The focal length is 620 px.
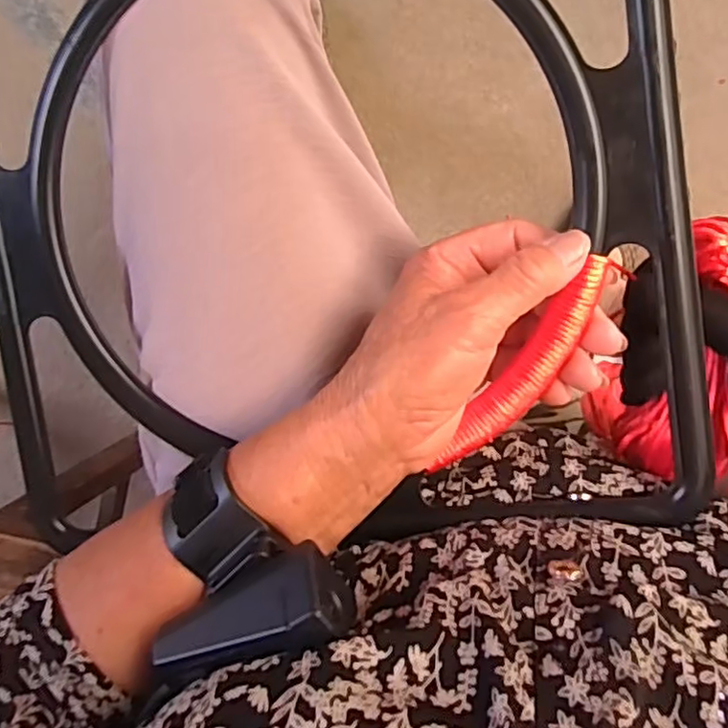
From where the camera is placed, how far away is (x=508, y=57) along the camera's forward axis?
74.9 cm

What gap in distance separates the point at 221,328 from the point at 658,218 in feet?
0.652

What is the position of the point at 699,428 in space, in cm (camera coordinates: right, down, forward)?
(14.4, 2.5, 27.3)

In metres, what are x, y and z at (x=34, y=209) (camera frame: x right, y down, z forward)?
(-0.164, -0.079, 0.305)

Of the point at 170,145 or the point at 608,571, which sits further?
the point at 170,145

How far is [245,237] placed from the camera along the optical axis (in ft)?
0.935

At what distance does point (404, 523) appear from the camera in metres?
0.307

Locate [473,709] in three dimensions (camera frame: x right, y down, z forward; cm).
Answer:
(3.3, 9.9, 20.5)

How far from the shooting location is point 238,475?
268mm

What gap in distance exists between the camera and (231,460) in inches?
10.83

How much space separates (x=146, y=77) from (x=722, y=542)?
32.2 cm

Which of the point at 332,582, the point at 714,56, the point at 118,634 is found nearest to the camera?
the point at 332,582

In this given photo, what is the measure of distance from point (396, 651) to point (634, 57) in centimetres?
23.7

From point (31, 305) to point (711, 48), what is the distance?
2.718 ft

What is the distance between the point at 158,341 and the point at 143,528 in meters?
0.086

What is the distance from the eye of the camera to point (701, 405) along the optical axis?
27.0cm

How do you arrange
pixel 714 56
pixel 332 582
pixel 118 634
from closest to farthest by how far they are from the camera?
1. pixel 332 582
2. pixel 118 634
3. pixel 714 56

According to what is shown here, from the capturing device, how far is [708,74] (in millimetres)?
737

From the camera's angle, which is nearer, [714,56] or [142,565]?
[142,565]

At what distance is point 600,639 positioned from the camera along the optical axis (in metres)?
0.216

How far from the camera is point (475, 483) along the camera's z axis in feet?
1.001

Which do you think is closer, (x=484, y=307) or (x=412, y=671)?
(x=412, y=671)

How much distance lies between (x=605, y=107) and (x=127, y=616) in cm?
28.4
